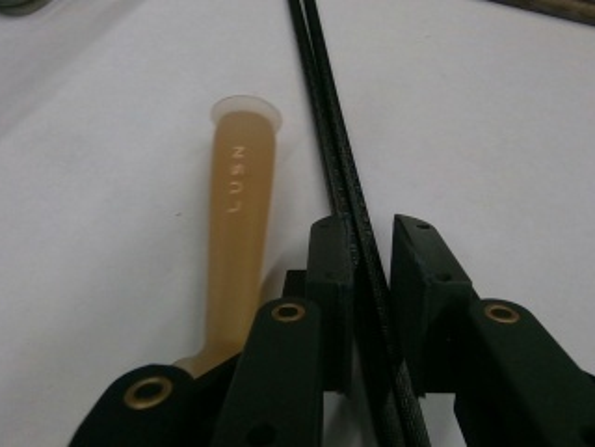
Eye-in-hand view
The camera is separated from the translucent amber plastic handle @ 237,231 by 102 mm.
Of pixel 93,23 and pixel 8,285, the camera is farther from pixel 93,23.
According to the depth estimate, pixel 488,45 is 150 mm from the camera.
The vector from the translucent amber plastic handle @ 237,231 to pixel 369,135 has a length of 58 mm.
